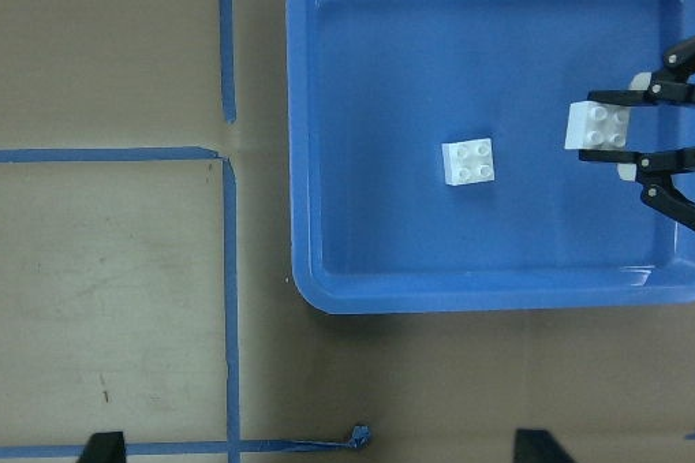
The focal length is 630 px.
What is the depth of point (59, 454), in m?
0.515
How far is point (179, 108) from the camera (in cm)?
49.2
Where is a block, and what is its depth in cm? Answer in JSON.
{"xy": [469, 163], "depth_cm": 47.9}
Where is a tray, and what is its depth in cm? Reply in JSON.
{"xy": [423, 49], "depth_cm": 49.1}
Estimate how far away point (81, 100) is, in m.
0.490
